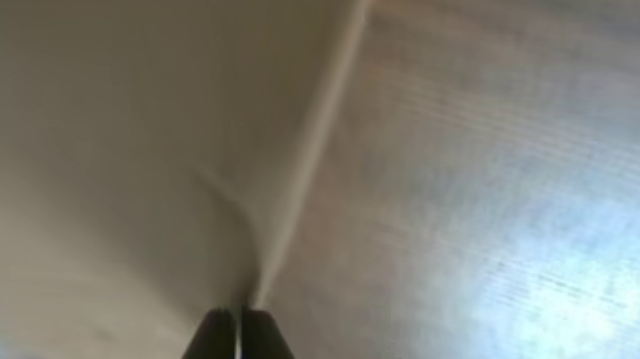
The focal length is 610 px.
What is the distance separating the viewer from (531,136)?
18.7 centimetres

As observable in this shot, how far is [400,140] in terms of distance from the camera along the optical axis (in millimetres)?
194

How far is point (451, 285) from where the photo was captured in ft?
0.721

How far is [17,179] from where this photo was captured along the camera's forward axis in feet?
0.714

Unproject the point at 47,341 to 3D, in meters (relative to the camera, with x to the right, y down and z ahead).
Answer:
(-0.122, 0.073, 0.266)

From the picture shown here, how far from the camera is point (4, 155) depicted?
0.697 feet

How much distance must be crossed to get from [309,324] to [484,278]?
68 millimetres

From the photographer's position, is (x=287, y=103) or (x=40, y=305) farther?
(x=40, y=305)

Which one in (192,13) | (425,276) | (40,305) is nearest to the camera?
(192,13)

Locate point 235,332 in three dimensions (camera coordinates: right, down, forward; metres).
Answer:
(-0.012, 0.021, 0.086)

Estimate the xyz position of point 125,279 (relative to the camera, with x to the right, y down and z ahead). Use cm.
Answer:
(-7.6, 3.9, 23.3)

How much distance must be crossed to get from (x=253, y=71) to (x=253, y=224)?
0.057m

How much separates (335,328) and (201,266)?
5.7cm

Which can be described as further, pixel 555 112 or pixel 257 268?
pixel 257 268

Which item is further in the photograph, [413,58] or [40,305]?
[40,305]

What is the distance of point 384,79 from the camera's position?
184mm

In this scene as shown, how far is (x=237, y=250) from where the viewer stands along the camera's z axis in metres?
0.217

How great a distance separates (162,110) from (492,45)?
4.03 inches

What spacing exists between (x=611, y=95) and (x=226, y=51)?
110 millimetres

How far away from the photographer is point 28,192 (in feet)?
0.720

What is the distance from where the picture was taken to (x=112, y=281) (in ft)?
0.772

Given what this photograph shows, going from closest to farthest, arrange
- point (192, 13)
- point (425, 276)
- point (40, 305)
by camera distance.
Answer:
point (192, 13)
point (425, 276)
point (40, 305)

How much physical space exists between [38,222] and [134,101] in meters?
0.073
